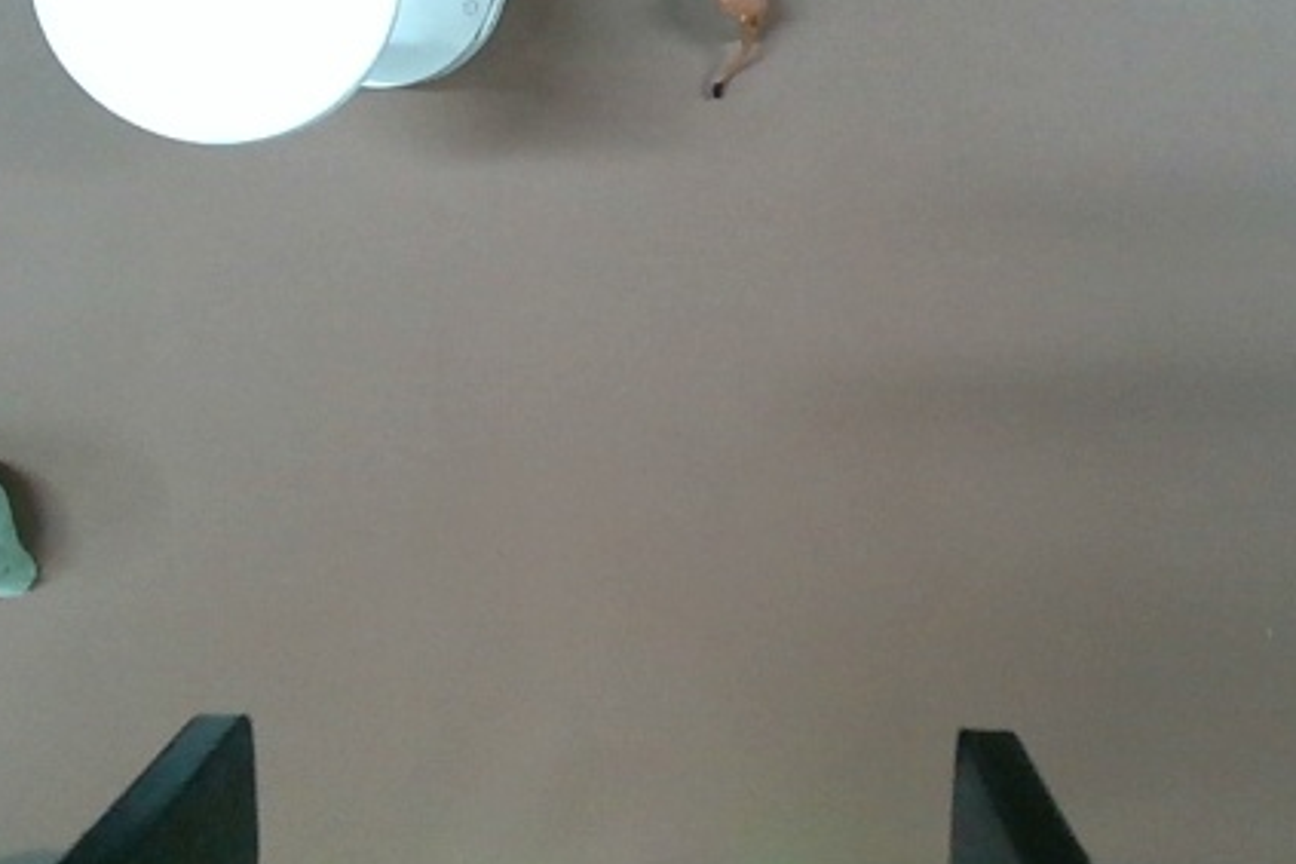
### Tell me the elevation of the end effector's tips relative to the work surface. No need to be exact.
48 centimeters

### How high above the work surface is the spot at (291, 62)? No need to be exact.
22 centimeters

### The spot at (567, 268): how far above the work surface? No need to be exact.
0 centimeters

